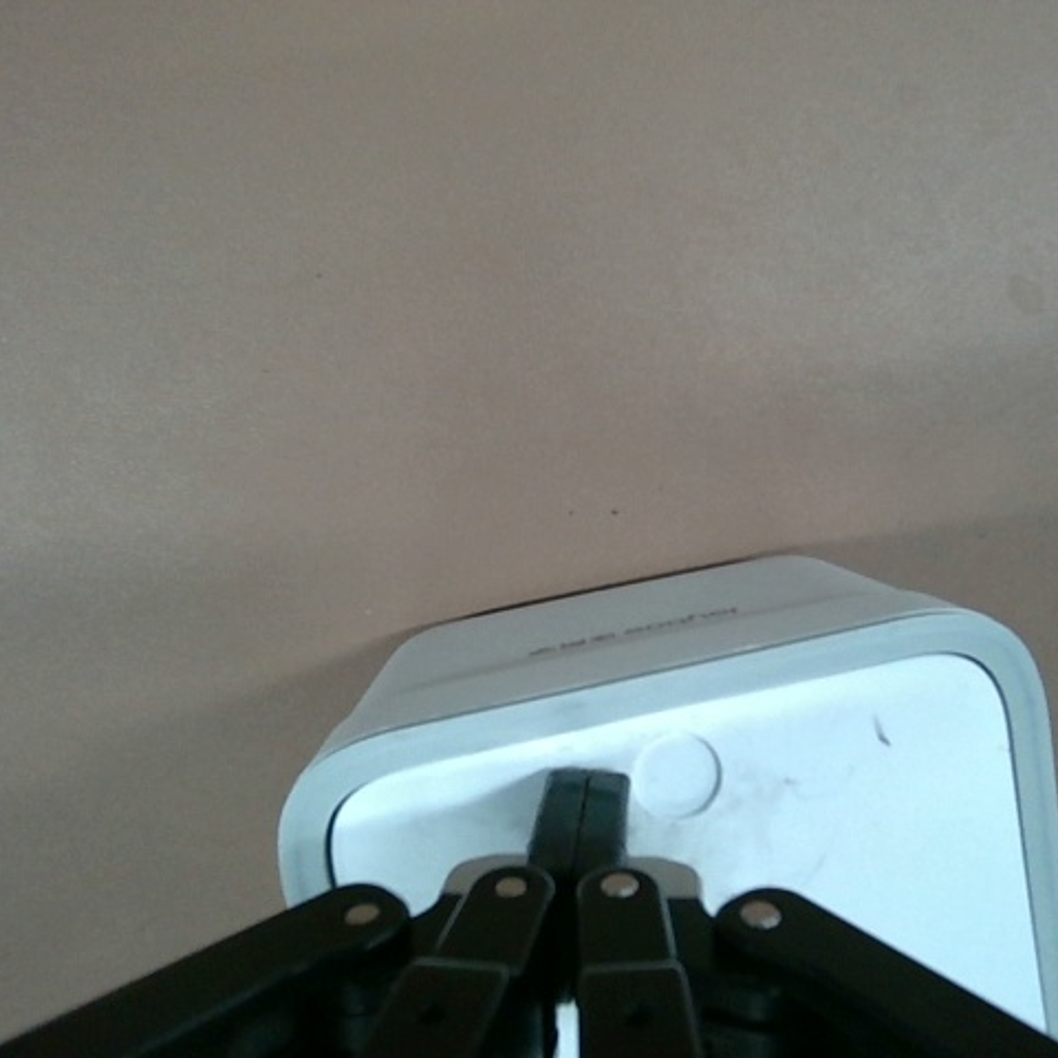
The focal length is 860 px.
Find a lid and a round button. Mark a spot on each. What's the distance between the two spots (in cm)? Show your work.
Lid: at (854, 772), depth ≈ 15.7 cm
Round button: at (682, 772), depth ≈ 15.5 cm
Offset in the image plane ≈ 3.2 cm
Depth offset = 15.7 − 15.5 = 0.2 cm
Straight-line distance = √(offset in the image plane² + depth offset²) = √(3.2² + 0.2²) = 3.2 cm
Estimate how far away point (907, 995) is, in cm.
9.5
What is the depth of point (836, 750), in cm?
15.7
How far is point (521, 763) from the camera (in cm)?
15.2
